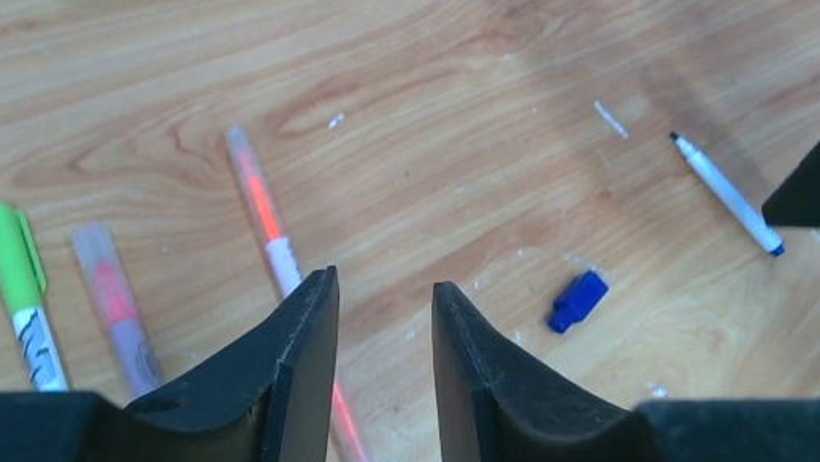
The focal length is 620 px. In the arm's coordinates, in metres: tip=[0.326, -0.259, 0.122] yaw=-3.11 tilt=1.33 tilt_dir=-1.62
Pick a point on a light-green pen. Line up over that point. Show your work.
Light-green pen: at (3, 226)
Where the gripper would land: (305, 371)
Gap right in the picture ≈ -0.114 m
Gap up in the picture ≈ 0.039 m
Picture right, in the arm's axes = (cos(yaw), sin(yaw)) = (cos(-3.11), sin(-3.11)) = (-1.000, -0.032)
Picture up, in the arm's axes = (-sin(yaw), cos(yaw)) = (0.032, -1.000)
Move = gap right * picture right + gap up * picture up = -0.114 * (-1.000, -0.032) + 0.039 * (0.032, -1.000) = (0.115, -0.035) m
Target = tip + move = (0.326, -0.259) + (0.115, -0.035) = (0.441, -0.294) m
Distance to move = sqrt(0.115^2 + (-0.035)^2) = 0.120 m
Lined up to begin with (within 0.02 m)? 0.120 >= 0.02, so no
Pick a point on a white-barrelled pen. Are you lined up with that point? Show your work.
White-barrelled pen: at (701, 165)
Where the gripper would land: (305, 371)
Gap right in the picture ≈ 0.208 m
Gap up in the picture ≈ 0.124 m
Picture right, in the arm's axes = (cos(yaw), sin(yaw)) = (cos(-3.11), sin(-3.11)) = (-1.000, -0.032)
Picture up, in the arm's axes = (-sin(yaw), cos(yaw)) = (0.032, -1.000)
Move = gap right * picture right + gap up * picture up = 0.208 * (-1.000, -0.032) + 0.124 * (0.032, -1.000) = (-0.204, -0.131) m
Target = tip + move = (0.326, -0.259) + (-0.204, -0.131) = (0.122, -0.390) m
Distance to move = sqrt((-0.204)^2 + (-0.131)^2) = 0.242 m
Lined up (within 0.02 m)? 0.242 >= 0.02, so no
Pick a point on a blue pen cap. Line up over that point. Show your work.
Blue pen cap: at (586, 292)
Where the gripper would land: (305, 371)
Gap right in the picture ≈ 0.122 m
Gap up in the picture ≈ 0.042 m
Picture right, in the arm's axes = (cos(yaw), sin(yaw)) = (cos(-3.11), sin(-3.11)) = (-1.000, -0.032)
Picture up, in the arm's axes = (-sin(yaw), cos(yaw)) = (0.032, -1.000)
Move = gap right * picture right + gap up * picture up = 0.122 * (-1.000, -0.032) + 0.042 * (0.032, -1.000) = (-0.121, -0.046) m
Target = tip + move = (0.326, -0.259) + (-0.121, -0.046) = (0.205, -0.305) m
Distance to move = sqrt((-0.121)^2 + (-0.046)^2) = 0.129 m
Lined up to begin with (within 0.02 m)? 0.129 >= 0.02, so no
